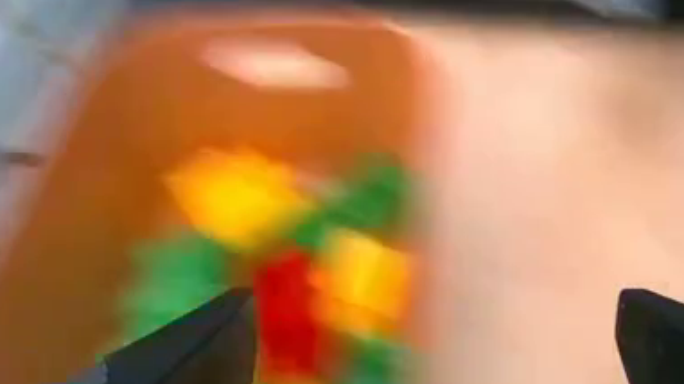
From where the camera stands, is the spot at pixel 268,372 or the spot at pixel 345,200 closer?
spot at pixel 268,372

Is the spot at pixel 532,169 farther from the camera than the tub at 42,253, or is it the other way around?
spot at pixel 532,169

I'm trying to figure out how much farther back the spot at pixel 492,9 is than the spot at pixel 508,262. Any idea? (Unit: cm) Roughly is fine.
13

